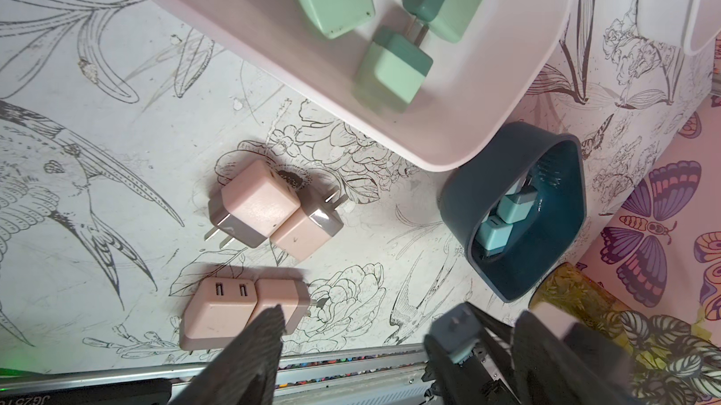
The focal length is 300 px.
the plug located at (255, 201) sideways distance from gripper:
4 inches to the left
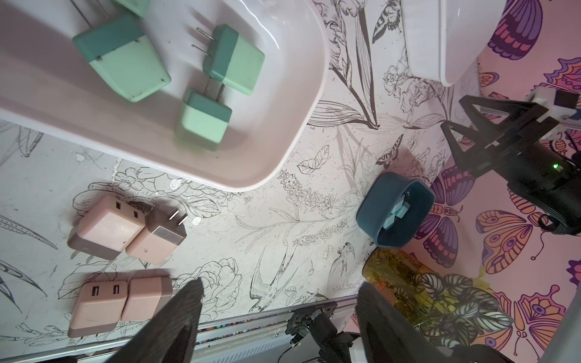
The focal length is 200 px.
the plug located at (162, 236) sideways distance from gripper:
5 inches to the left
